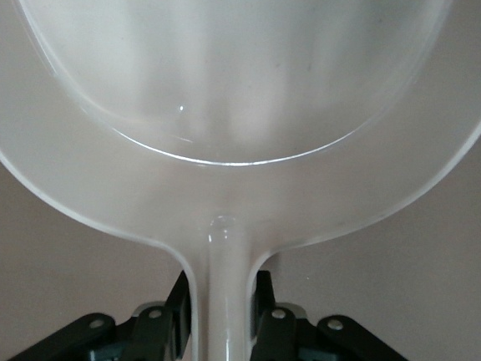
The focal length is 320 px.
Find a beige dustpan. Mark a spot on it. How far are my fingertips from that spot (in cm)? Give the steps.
Where the fingertips would meet: pixel (224, 301), depth: about 16.4 cm
Beige dustpan: pixel (226, 100), depth: about 17.1 cm
Ahead = object depth - fingertip depth = 17.1 - 16.4 = 0.7 cm
Right of the fingertips: about 0.1 cm
Down from the fingertips: about -10.4 cm
Straight-line distance = sqrt(ahead^2 + right^2 + down^2) = sqrt(0.7^2 + 0.1^2 + (-10.4)^2) = 10.4 cm
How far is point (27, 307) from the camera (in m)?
0.24
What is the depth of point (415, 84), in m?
0.15
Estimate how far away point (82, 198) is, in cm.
13.9
